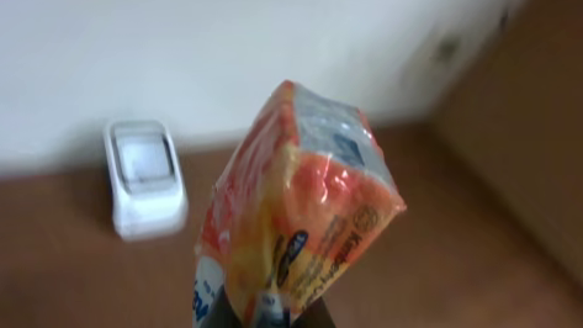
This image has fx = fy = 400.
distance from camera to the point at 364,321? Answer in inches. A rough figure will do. 23
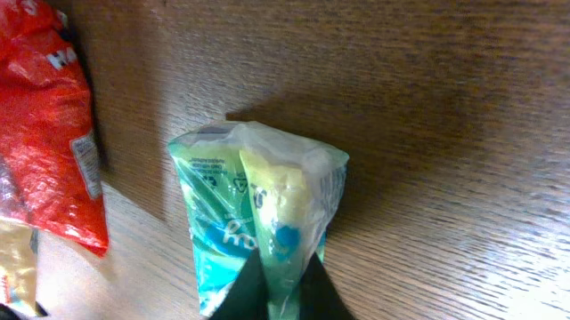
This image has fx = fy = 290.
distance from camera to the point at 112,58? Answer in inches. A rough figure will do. 5
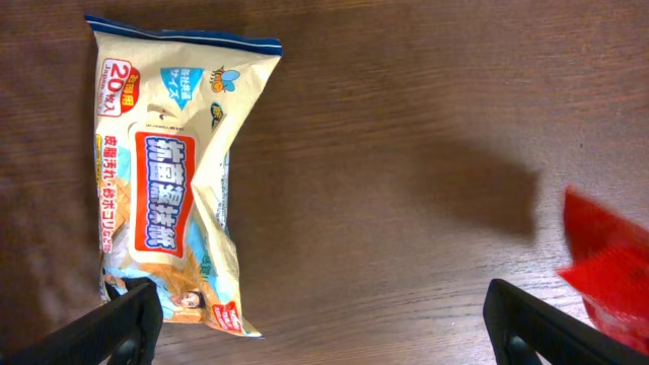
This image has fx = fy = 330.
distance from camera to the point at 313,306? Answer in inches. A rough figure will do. 11
